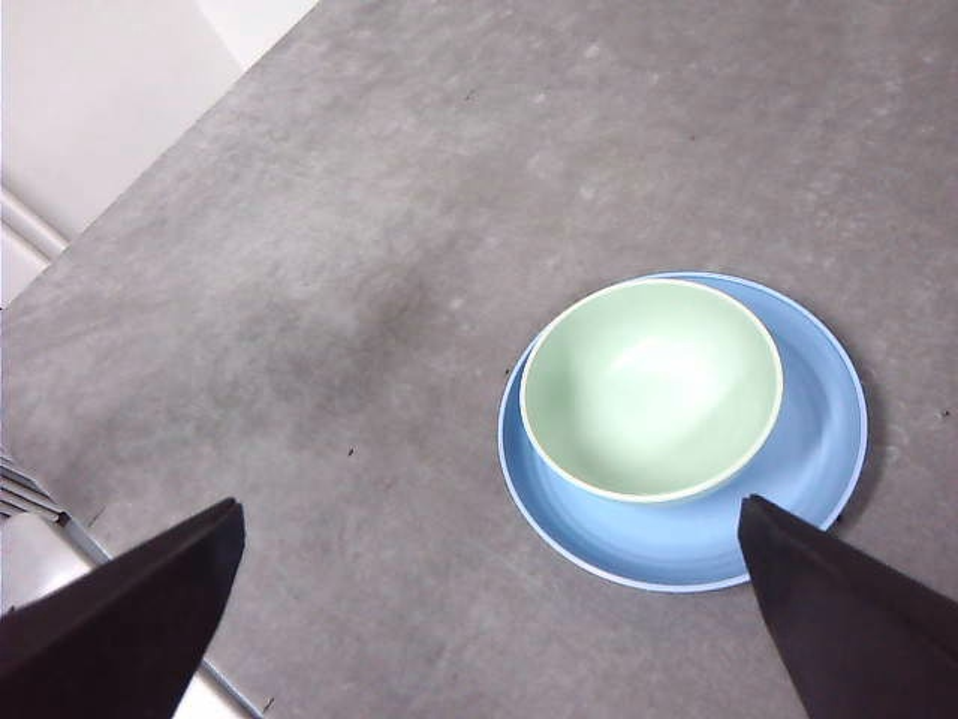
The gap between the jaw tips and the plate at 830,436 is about 30.6 cm.
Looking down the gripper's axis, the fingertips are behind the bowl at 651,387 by 28.5 cm.
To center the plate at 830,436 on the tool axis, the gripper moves 18.3 cm right and 10.1 cm down.
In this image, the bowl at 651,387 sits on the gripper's right.
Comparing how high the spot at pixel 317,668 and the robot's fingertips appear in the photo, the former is lower.
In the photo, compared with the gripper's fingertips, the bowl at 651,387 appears higher.
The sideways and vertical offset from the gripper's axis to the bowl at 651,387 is 10.1 cm right and 9.9 cm down.
